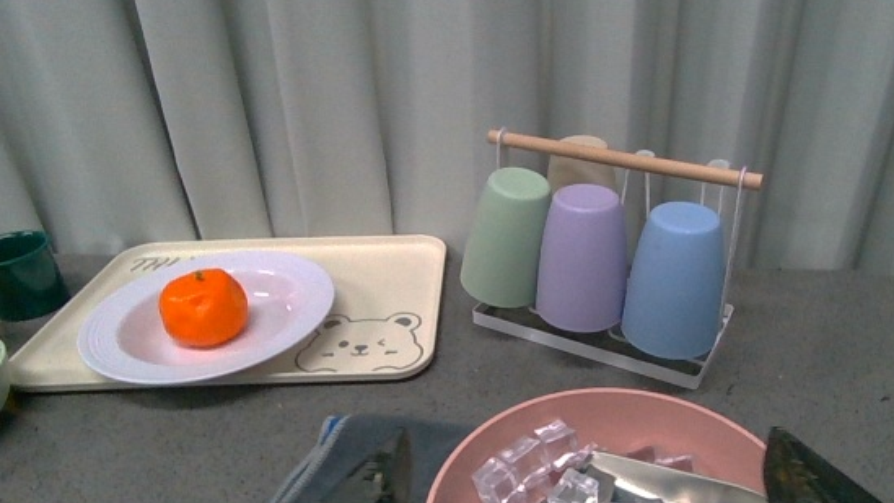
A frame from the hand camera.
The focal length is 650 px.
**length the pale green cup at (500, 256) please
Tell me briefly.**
In real life, the pale green cup at (500, 256) is about 12.2 centimetres long.

